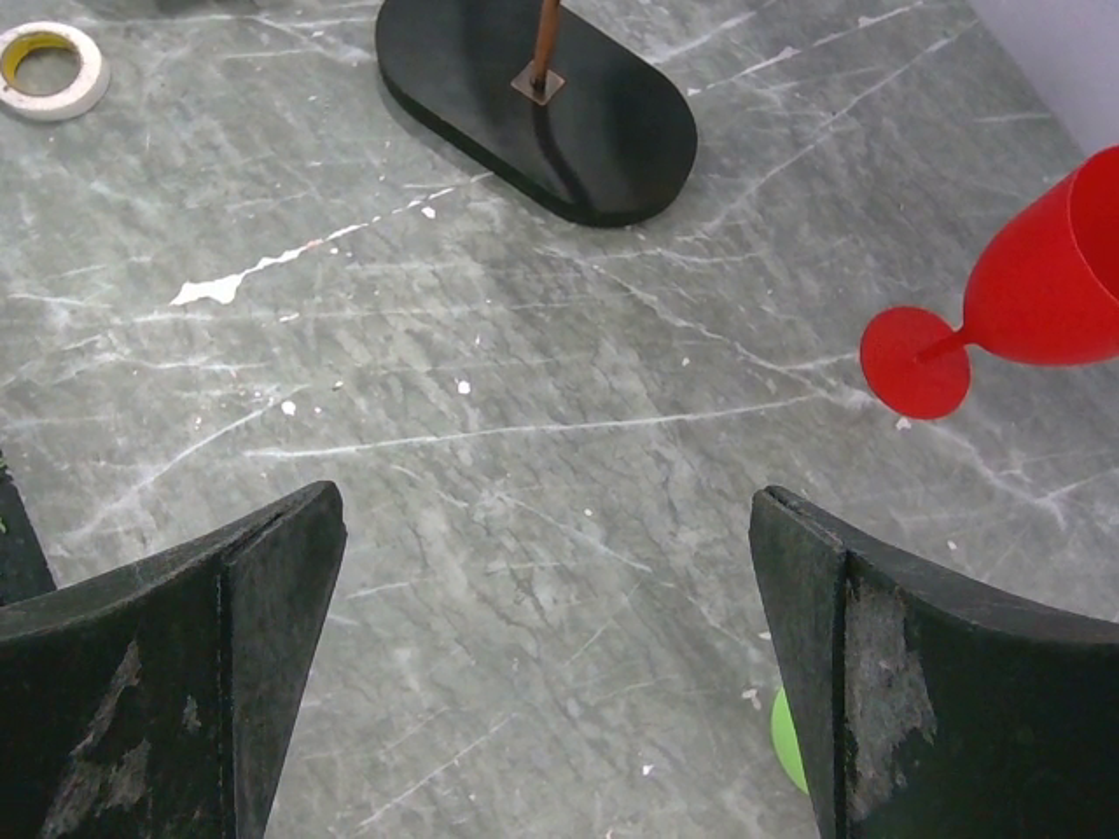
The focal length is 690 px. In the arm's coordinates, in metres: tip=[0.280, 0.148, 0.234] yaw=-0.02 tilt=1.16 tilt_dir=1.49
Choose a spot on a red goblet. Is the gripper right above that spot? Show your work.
Red goblet: pixel (1042, 287)
Spot straight below the gripper: (509, 560)
Gap right in the image ~ 0.214 m
Gap up in the image ~ 0.105 m
Image right, in the arm's axes = (cos(yaw), sin(yaw)) = (cos(-0.02), sin(-0.02)) = (1.000, -0.020)
Image up, in the arm's axes = (-sin(yaw), cos(yaw)) = (0.020, 1.000)
Move = gap right * image right + gap up * image up = 0.214 * (1.000, -0.020) + 0.105 * (0.020, 1.000) = (0.216, 0.101) m
New position = tip + move = (0.280, 0.148) + (0.216, 0.101) = (0.496, 0.249) m
Length of the move = sqrt(0.216**2 + 0.101**2) = 0.238 m
Lined up (within 0.02 m)? 0.238 >= 0.02, so no
